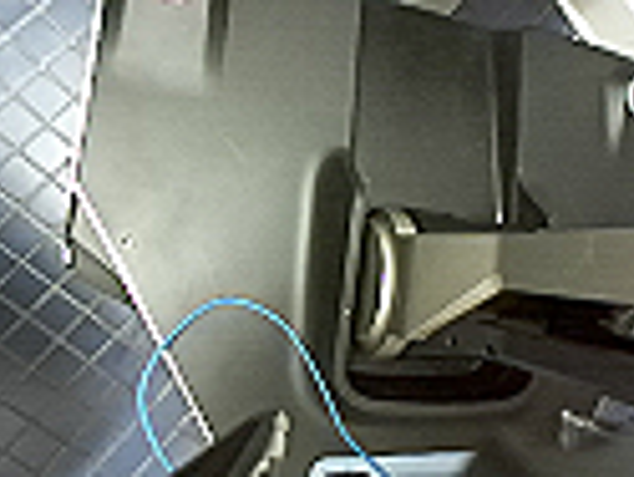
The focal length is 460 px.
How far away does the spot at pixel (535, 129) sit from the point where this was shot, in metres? 0.484 metres
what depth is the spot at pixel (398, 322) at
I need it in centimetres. 32.4 centimetres
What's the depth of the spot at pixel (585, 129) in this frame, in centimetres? 50.2 centimetres
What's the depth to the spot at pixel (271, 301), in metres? 0.388 metres
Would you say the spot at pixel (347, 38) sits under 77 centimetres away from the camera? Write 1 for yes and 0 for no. 1
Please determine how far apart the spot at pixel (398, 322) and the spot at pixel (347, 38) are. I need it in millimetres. 283 millimetres
